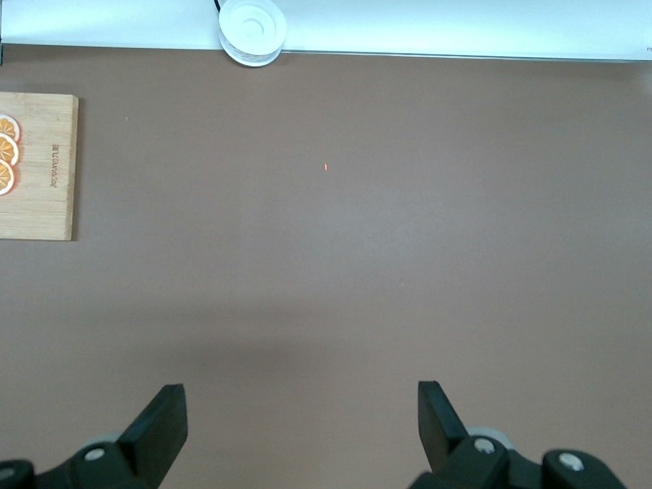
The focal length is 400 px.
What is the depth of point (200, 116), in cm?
65.0
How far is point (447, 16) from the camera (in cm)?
62.5
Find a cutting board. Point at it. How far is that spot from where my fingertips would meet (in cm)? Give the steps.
Where the fingertips would meet: pixel (302, 389), depth ~ 16.4 cm
Cutting board: pixel (37, 121), depth ~ 62.9 cm
Forward = object depth - fingertip depth = 62.9 - 16.4 = 46.5 cm
Right of the fingertips ~ -45.8 cm
Down from the fingertips ~ -26.0 cm
Total distance = sqrt(forward**2 + right**2 + down**2) = sqrt(46.5**2 + (-45.8)**2 + (-26.0)**2) = 70.3 cm
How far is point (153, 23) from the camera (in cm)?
63.5
